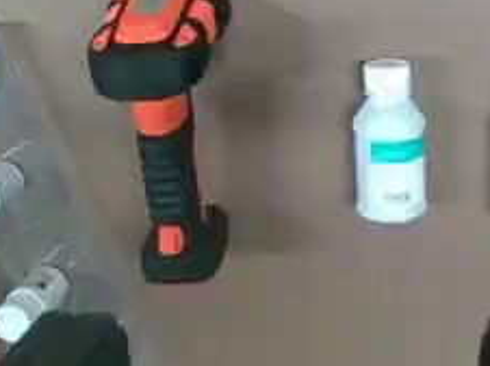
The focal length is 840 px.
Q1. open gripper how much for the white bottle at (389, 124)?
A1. The white bottle at (389, 124): about 4.2 cm.

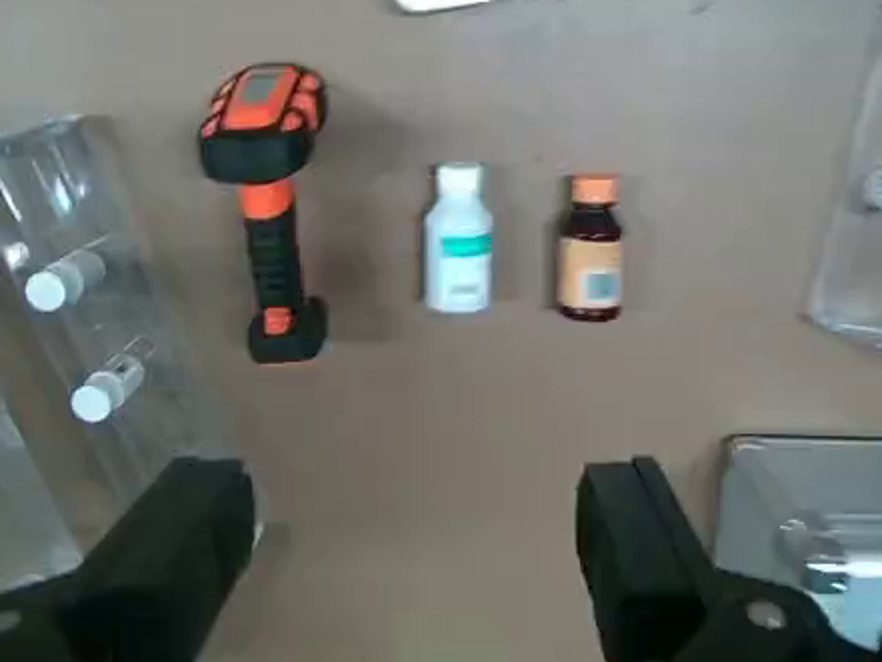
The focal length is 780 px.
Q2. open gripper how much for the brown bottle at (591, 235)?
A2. The brown bottle at (591, 235): about 4.2 cm.

